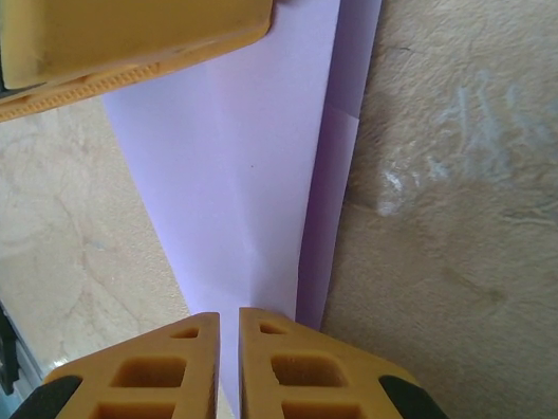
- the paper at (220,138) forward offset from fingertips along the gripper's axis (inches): 1.1
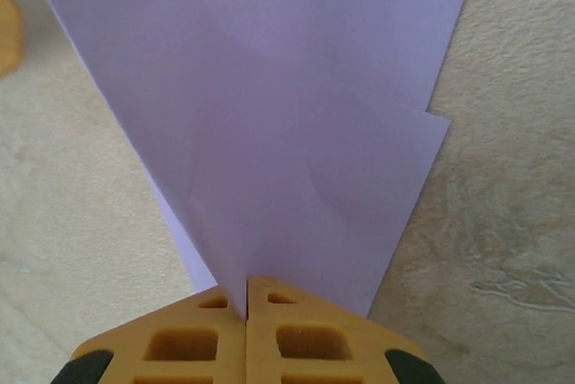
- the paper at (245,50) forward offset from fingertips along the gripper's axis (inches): 1.2
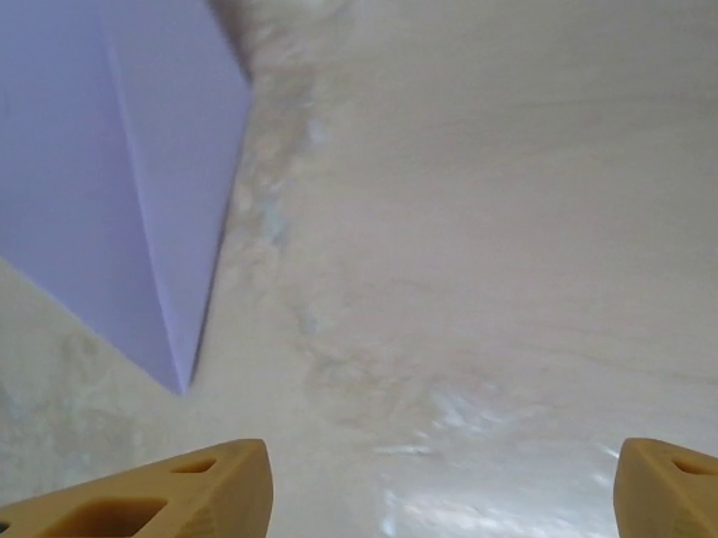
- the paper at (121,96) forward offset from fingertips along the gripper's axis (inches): 5.7
